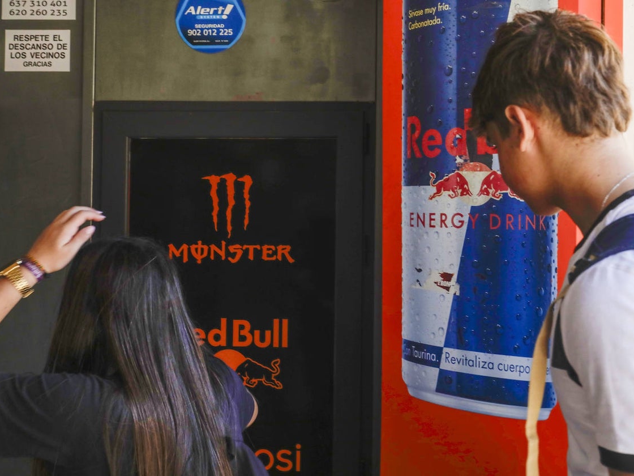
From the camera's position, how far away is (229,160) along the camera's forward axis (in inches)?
96.2

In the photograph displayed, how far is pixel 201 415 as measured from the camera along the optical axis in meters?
1.08

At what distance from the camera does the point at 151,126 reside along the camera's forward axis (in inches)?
96.9

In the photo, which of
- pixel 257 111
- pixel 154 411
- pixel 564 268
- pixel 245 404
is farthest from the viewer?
pixel 257 111

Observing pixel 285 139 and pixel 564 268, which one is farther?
pixel 285 139

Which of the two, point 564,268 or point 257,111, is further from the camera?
point 257,111

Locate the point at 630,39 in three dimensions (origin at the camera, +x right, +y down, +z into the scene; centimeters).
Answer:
(105, -67, 196)

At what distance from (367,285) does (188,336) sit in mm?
1346

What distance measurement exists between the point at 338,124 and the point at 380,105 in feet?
0.62

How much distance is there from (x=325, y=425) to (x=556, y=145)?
1785 millimetres

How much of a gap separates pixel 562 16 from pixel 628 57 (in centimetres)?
123

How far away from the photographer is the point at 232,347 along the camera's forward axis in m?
2.44

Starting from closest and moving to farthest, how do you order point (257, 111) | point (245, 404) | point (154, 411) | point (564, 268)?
1. point (154, 411)
2. point (245, 404)
3. point (564, 268)
4. point (257, 111)

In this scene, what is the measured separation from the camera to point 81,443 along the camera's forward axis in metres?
0.97

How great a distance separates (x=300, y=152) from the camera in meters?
2.42

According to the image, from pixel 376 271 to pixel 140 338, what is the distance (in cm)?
139

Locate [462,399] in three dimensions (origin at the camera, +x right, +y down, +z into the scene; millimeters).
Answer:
(452, 501, 1826)

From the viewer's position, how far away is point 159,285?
3.64 feet

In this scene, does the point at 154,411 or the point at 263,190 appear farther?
the point at 263,190

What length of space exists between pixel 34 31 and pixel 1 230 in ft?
2.76

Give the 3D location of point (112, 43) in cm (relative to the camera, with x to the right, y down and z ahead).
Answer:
(-85, -80, 245)

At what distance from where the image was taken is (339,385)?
2384 mm

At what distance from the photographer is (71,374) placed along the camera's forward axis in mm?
1018
